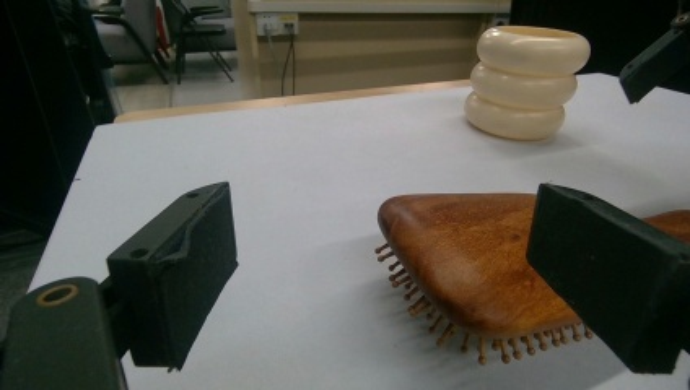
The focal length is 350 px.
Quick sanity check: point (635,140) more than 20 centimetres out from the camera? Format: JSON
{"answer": true}

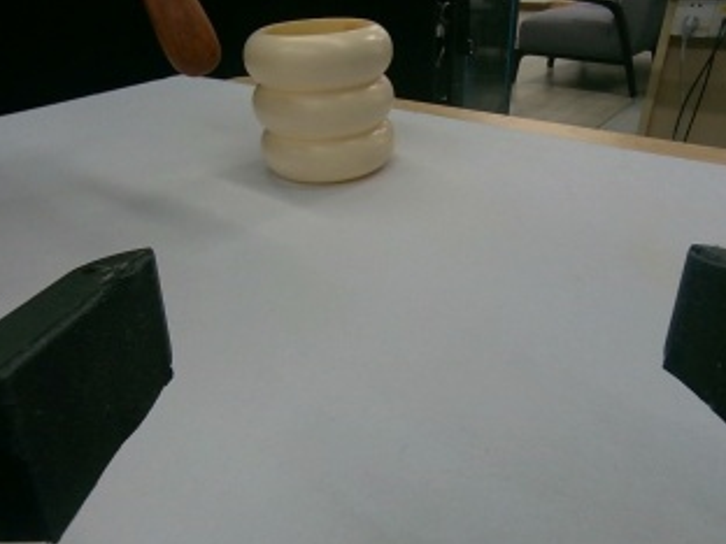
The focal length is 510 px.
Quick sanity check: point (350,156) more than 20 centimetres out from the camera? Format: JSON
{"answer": true}

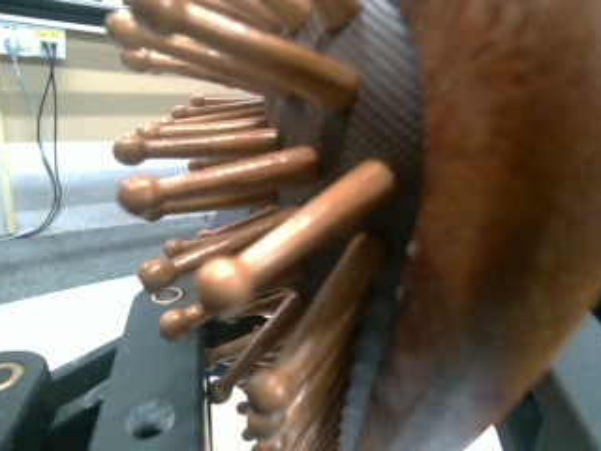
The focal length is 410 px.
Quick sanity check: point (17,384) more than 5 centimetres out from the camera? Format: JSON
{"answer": true}

